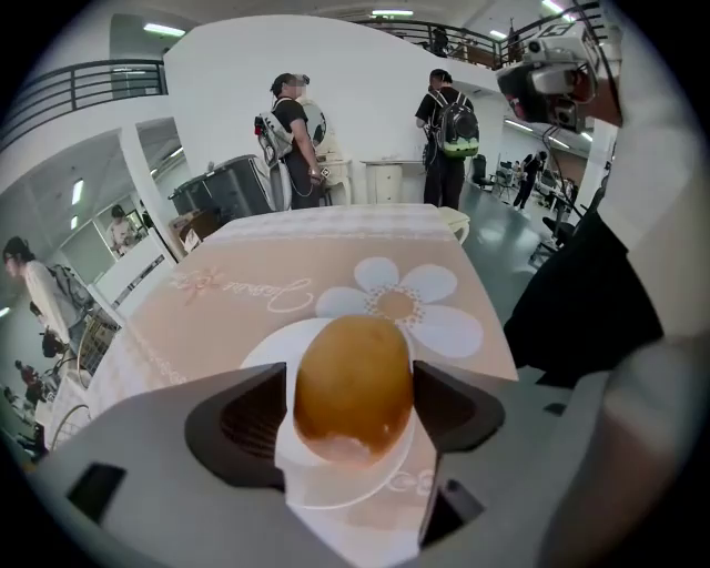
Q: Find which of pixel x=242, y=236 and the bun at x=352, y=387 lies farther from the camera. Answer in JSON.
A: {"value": "pixel x=242, y=236"}
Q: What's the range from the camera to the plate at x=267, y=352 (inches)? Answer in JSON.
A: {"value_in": 5.8}
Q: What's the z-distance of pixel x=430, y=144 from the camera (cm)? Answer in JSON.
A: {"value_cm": 124.7}
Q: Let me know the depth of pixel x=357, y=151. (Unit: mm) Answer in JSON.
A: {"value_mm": 1811}
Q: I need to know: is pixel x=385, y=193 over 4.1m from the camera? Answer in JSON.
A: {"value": false}
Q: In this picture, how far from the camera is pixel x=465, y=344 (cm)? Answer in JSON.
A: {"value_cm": 13.9}
